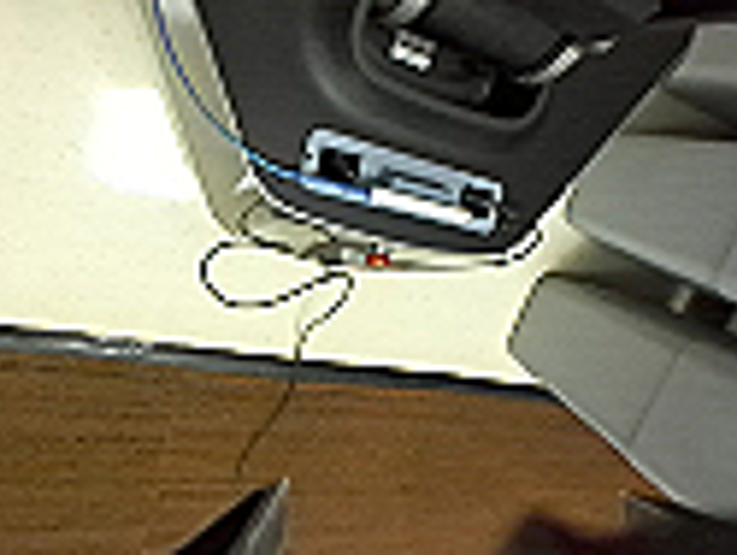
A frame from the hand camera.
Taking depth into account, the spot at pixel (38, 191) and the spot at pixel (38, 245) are 3.0in apart.
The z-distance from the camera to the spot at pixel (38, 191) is 28.2in.
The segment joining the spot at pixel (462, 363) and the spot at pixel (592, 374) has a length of 10.8in.
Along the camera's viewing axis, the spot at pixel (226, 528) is 4.4in out.
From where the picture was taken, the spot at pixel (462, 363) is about 45.4in away.
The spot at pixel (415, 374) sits 43.6in from the camera.
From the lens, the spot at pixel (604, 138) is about 24.5in away.
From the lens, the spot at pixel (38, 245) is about 29.0in away.
